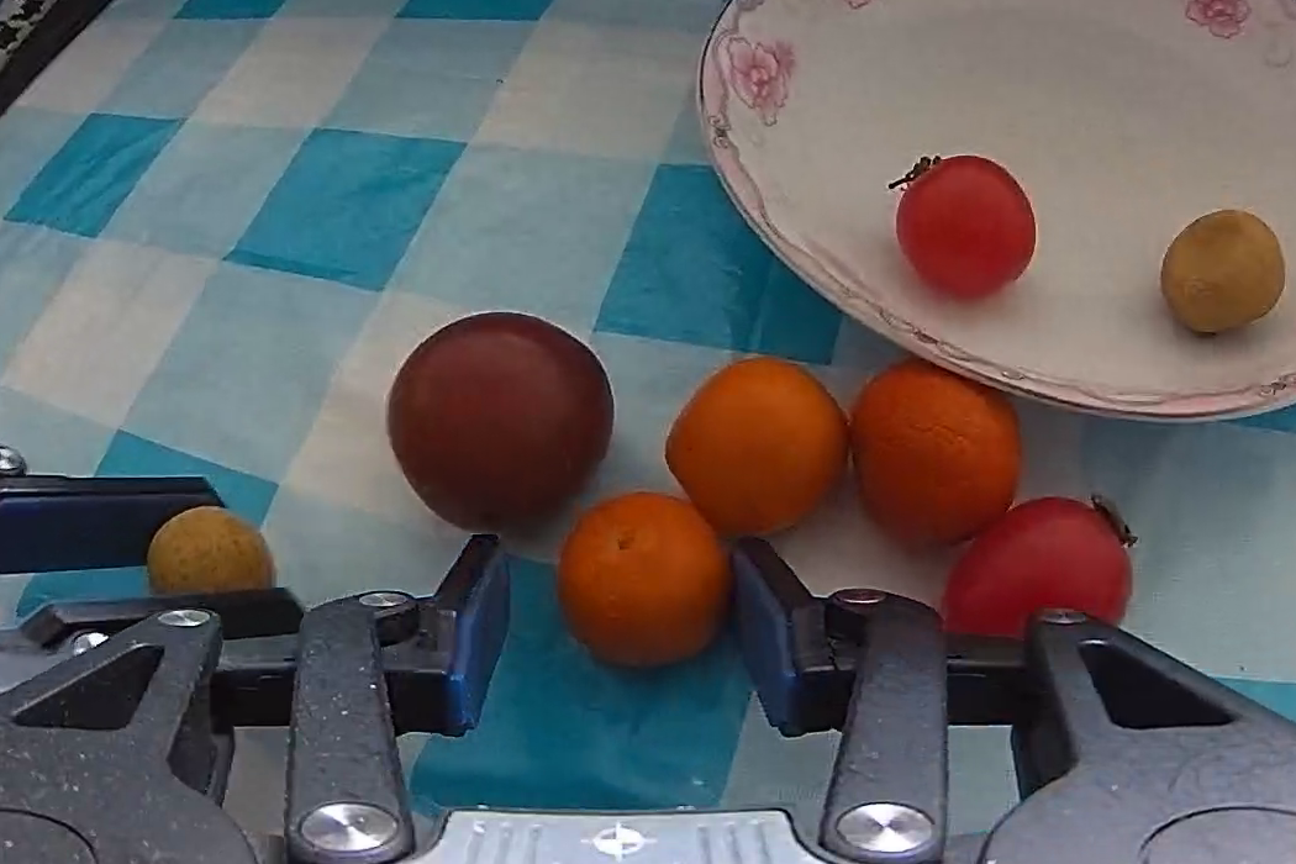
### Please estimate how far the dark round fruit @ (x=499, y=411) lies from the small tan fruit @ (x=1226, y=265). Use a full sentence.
The distance of the dark round fruit @ (x=499, y=411) from the small tan fruit @ (x=1226, y=265) is about 14.2 cm.

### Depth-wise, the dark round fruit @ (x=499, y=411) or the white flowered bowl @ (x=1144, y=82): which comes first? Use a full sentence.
In the comparison between the dark round fruit @ (x=499, y=411) and the white flowered bowl @ (x=1144, y=82), the closer to the camera is the dark round fruit.

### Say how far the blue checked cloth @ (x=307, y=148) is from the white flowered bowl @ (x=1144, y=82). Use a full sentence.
In the real scene, the blue checked cloth @ (x=307, y=148) and the white flowered bowl @ (x=1144, y=82) are separated by 23.8 cm, point to point.

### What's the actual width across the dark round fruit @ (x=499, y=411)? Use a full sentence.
The dark round fruit @ (x=499, y=411) measures 4.1 cm across.

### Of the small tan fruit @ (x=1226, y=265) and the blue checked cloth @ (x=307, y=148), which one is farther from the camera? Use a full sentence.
Between the blue checked cloth @ (x=307, y=148) and the small tan fruit @ (x=1226, y=265), the more distant from the lens is the blue checked cloth.

